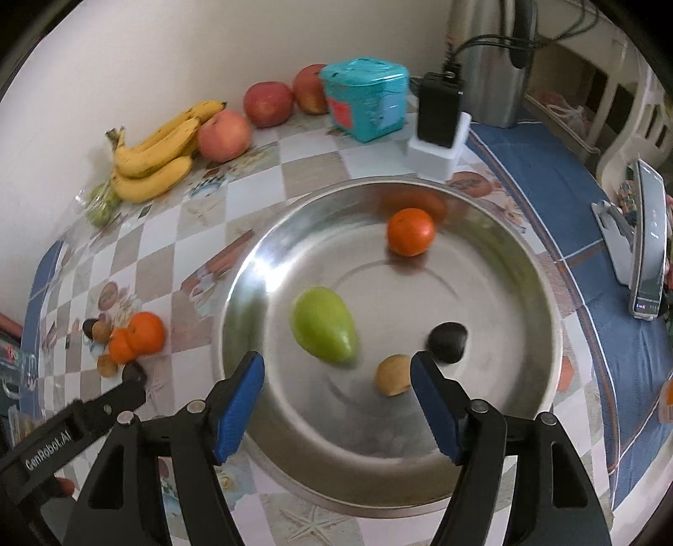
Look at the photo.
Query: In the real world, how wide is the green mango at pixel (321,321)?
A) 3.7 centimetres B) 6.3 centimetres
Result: A
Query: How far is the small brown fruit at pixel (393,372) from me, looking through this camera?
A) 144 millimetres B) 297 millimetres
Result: A
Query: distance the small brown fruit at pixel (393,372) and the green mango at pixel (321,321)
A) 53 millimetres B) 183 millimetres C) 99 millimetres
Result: A
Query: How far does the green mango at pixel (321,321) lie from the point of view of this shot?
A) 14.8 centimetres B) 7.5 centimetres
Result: A
